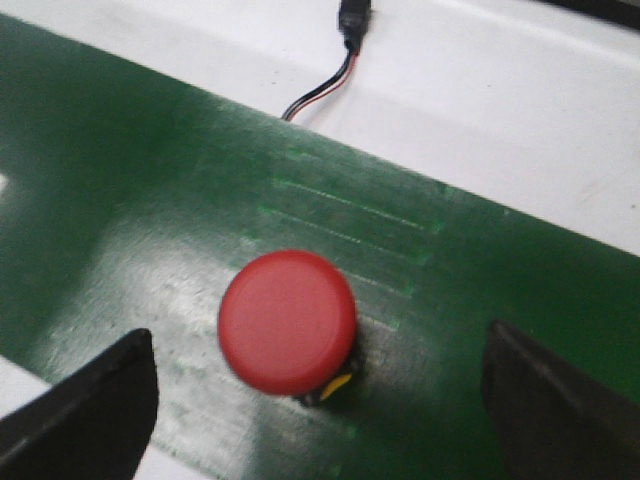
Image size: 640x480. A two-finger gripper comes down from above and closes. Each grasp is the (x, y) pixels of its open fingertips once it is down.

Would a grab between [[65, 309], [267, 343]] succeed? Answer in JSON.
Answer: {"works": false, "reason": "finger_hits_object"}

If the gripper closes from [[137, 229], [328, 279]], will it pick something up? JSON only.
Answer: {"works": false, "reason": "finger_hits_object"}

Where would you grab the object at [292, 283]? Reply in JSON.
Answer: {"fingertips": [[229, 404], [360, 259]]}

